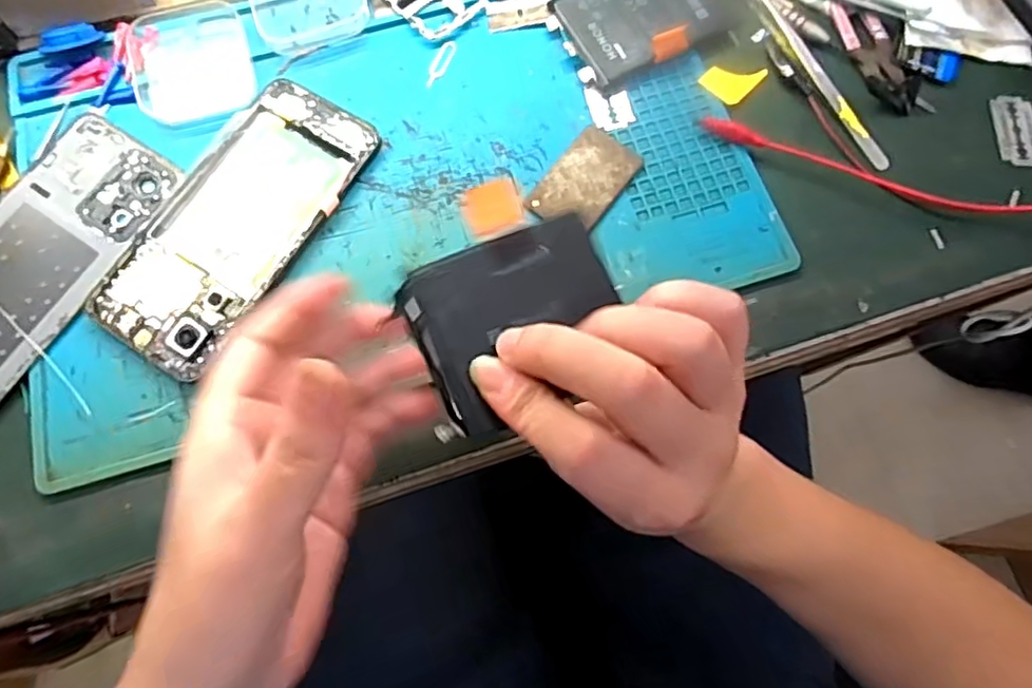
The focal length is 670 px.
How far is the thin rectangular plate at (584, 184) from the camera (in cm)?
35.1
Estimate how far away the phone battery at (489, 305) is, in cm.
24.3
